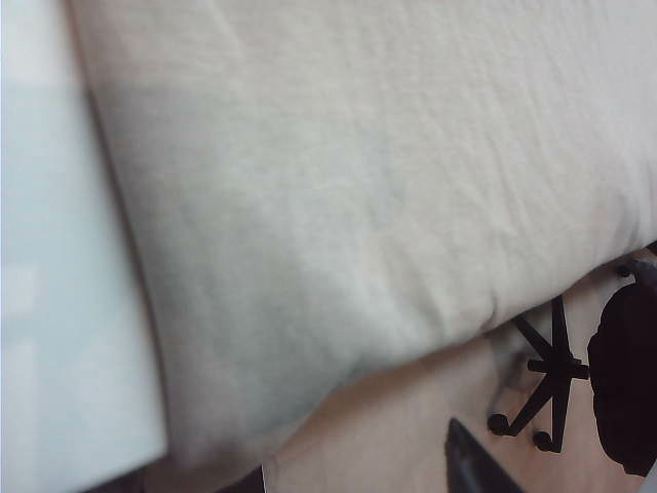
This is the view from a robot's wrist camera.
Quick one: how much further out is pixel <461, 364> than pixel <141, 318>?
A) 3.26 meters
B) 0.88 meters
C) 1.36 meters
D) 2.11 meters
C)
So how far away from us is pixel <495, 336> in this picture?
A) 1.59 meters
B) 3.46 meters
A)
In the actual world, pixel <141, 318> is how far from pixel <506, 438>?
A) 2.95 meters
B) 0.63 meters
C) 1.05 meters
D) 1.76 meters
D)
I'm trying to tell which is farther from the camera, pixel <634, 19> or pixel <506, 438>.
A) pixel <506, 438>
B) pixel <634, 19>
A)
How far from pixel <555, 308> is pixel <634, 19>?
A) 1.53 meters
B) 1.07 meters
A)
